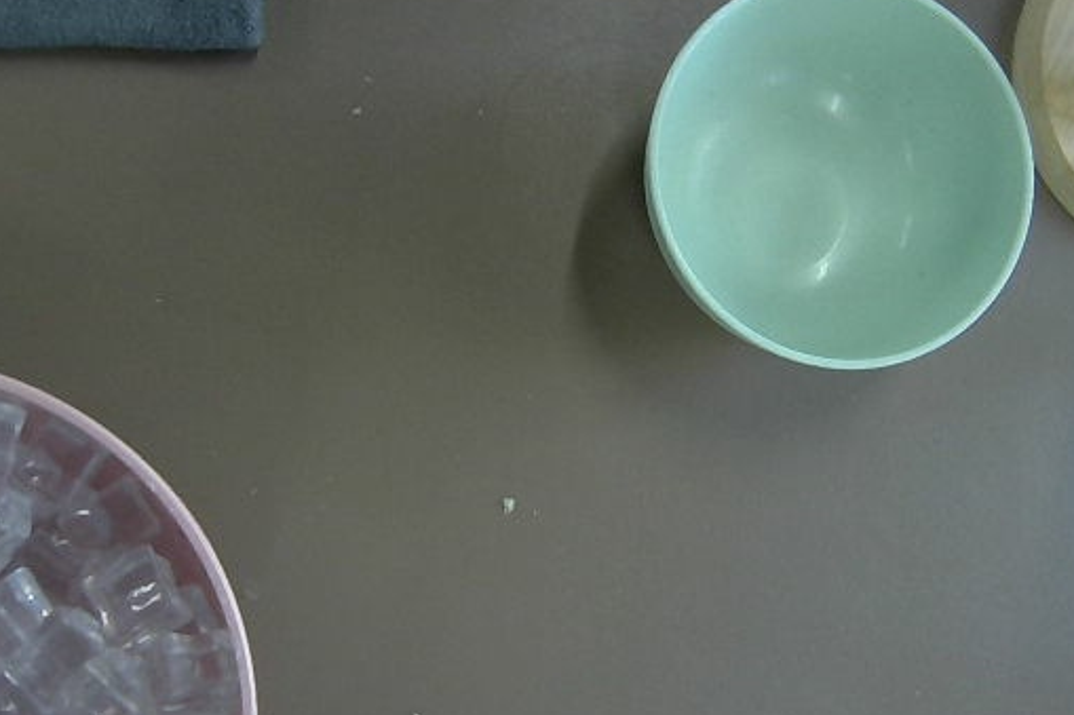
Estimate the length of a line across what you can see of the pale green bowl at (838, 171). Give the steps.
True size ≈ 13.5 cm
Edges: (652, 122), (1028, 216)
Size in the image = √((1028 - 652)² + (216 - 122)²) = 388 px
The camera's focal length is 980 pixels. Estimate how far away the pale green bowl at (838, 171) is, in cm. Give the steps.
Distance from the camera = focal length · true size / size in the image = 980 · 13.5 / 388 = 34.1 cm
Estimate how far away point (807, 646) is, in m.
0.37
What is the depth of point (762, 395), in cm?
37.6
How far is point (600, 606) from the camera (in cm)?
36.4
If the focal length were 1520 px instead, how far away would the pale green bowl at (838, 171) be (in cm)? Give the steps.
Distance from the camera = focal length · true size / size in the image = 1520 · 13.5 / 388 = 52.9 cm
